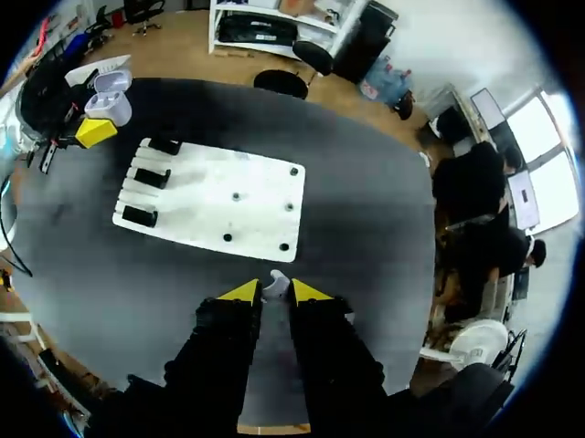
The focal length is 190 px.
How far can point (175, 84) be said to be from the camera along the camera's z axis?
32.0cm

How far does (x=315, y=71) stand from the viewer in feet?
5.176

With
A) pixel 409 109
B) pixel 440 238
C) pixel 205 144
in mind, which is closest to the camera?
pixel 205 144

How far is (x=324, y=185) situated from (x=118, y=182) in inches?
14.43

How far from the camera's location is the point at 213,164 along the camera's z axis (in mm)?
285

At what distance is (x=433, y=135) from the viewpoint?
57.82 inches

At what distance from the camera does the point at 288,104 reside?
364 mm

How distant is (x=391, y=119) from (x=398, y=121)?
120 mm

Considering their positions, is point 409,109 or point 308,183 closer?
point 308,183

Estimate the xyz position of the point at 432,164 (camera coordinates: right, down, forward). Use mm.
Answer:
(1704, -542, 1645)

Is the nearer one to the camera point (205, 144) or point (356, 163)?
point (205, 144)

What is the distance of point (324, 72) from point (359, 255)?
1.028 m

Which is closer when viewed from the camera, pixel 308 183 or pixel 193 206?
pixel 193 206

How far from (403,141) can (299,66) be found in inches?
51.46

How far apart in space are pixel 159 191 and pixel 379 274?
0.401m

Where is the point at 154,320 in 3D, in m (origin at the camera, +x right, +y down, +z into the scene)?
(-0.190, 0.162, 0.208)

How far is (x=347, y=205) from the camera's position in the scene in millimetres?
330

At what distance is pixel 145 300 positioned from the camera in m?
0.213

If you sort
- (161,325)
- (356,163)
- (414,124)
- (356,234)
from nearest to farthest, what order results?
(161,325) < (356,234) < (356,163) < (414,124)

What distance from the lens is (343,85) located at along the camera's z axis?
1.605 m

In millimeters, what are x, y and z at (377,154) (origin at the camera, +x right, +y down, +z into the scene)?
(219, -132, 388)

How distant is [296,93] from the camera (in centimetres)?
94.6

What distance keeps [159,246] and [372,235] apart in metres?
0.357
